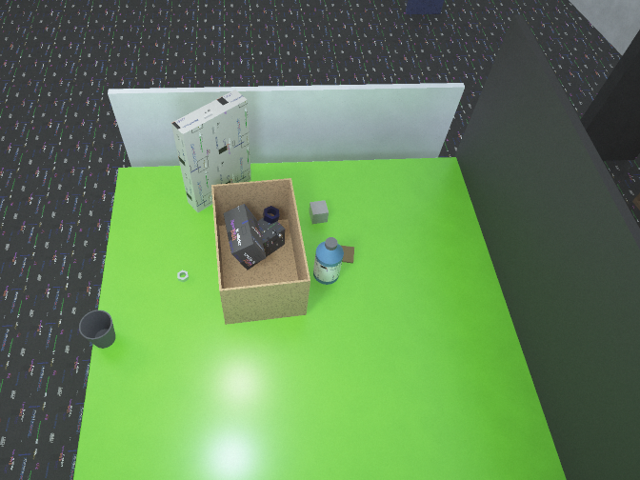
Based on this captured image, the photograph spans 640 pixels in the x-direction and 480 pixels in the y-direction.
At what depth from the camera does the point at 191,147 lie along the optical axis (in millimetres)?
1238

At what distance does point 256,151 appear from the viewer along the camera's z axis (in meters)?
1.722

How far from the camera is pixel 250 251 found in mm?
1215

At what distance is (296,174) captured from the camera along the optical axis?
5.060 feet

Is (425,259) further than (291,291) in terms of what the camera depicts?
Yes

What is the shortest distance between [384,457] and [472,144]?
0.890 m

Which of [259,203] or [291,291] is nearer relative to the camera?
[291,291]

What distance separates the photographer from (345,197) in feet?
4.946

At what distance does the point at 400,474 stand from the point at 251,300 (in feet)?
1.597

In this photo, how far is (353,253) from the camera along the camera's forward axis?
4.576ft

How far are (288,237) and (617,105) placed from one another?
167.9 cm

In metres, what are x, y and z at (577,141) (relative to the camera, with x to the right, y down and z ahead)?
(0.501, -0.192, 1.031)

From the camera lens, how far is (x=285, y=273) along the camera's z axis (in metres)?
1.345

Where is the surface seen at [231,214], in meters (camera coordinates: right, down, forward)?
(-0.216, -0.062, 1.265)

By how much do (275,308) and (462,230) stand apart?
592 millimetres

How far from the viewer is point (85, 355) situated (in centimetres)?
180.5

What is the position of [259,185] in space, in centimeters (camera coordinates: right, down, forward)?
(-15.3, -13.8, 130.3)

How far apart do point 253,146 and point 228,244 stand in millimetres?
450

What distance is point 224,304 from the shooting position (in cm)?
116.8

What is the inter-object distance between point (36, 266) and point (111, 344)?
1.009 metres
